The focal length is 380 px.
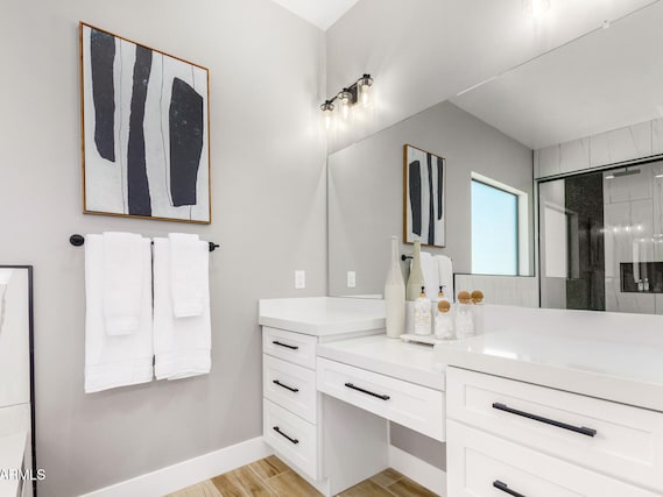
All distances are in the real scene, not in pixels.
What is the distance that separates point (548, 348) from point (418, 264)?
33.0 inches

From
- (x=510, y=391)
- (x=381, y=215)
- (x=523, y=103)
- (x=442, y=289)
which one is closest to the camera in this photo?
(x=510, y=391)

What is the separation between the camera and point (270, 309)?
7.36 ft

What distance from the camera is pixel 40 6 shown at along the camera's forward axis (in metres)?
1.61

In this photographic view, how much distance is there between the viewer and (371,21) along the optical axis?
2.29 m

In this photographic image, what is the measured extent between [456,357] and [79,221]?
165cm

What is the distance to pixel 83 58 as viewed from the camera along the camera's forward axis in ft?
5.51

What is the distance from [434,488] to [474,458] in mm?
927

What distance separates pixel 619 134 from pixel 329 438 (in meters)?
1.72

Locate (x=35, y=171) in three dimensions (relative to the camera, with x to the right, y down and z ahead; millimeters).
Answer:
(-1236, -321, 1587)

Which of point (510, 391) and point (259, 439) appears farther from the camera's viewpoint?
point (259, 439)

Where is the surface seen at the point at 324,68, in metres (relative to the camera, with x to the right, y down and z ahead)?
(-0.05, -1.26, 2.63)

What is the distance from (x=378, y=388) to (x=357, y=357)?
151mm

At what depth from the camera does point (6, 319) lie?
4.87ft

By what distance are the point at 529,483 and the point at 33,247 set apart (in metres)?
1.96

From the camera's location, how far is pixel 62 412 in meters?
1.62

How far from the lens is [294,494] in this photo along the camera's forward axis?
6.01ft

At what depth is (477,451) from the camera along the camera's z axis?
1.12m

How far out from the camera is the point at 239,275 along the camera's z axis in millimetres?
2145

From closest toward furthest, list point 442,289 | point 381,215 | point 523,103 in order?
point 523,103 → point 442,289 → point 381,215

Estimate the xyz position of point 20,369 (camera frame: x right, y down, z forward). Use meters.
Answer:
(-1.23, 0.48, 1.51)

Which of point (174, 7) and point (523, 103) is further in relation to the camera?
point (174, 7)

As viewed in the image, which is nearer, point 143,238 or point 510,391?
point 510,391
